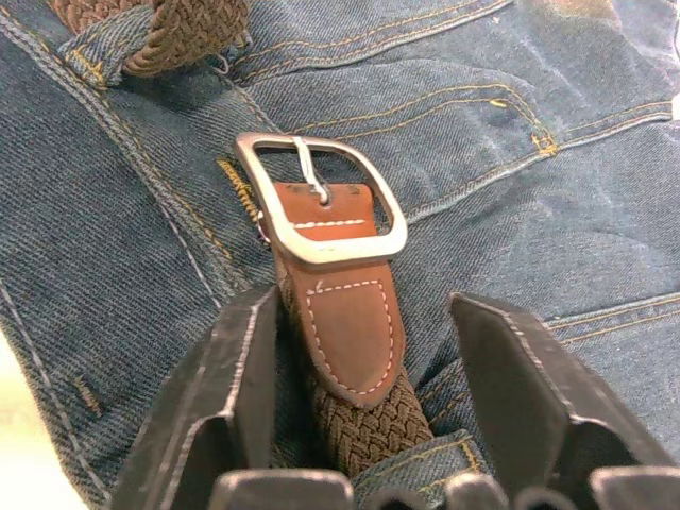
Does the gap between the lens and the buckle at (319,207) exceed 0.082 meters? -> yes
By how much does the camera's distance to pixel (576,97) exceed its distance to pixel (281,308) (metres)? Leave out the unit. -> 0.106
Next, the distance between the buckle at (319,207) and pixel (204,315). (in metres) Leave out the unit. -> 0.040
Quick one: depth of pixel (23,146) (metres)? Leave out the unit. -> 0.094
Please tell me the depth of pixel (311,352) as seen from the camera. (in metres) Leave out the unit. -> 0.097
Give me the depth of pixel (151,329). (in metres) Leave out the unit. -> 0.093
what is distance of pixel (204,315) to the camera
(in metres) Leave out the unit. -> 0.098
